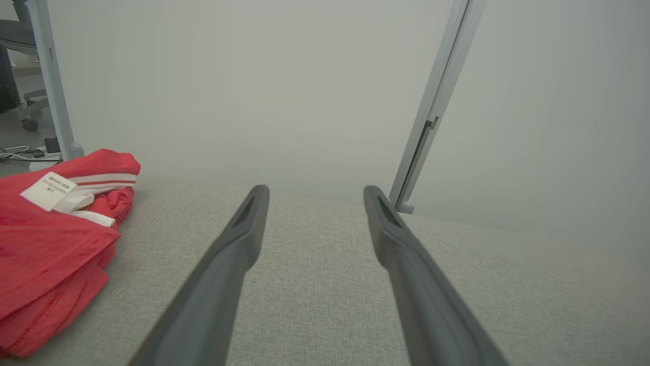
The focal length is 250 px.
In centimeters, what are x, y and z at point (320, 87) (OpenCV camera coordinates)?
(-1.0, -22.3, 61.8)

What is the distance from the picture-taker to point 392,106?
63.0cm

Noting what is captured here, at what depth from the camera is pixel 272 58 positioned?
0.593 meters

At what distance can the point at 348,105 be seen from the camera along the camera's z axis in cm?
63.3

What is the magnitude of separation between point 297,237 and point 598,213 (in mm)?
965

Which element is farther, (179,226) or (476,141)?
(476,141)

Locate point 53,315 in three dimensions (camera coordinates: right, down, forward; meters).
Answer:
(-0.199, 0.101, 0.168)

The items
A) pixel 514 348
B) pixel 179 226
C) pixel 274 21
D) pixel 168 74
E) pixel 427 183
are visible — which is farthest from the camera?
pixel 427 183

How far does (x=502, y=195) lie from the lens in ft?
2.366

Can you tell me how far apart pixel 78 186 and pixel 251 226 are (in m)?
0.319

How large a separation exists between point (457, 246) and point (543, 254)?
6.56 inches

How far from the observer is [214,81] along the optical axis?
62.2 cm

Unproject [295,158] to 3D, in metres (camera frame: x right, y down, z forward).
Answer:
(-0.083, -0.052, 0.702)

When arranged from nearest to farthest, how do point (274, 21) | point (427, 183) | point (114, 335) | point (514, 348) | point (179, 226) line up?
point (114, 335)
point (514, 348)
point (179, 226)
point (274, 21)
point (427, 183)

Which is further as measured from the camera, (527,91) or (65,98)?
(65,98)

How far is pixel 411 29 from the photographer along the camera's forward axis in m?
0.555

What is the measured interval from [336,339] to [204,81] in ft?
2.113

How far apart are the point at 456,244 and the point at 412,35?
465 mm

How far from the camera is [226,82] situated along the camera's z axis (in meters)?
0.623

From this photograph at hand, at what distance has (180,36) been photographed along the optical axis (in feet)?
1.904

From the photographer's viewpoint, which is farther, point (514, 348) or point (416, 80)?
point (416, 80)

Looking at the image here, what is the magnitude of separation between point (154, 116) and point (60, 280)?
608mm

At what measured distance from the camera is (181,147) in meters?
0.706
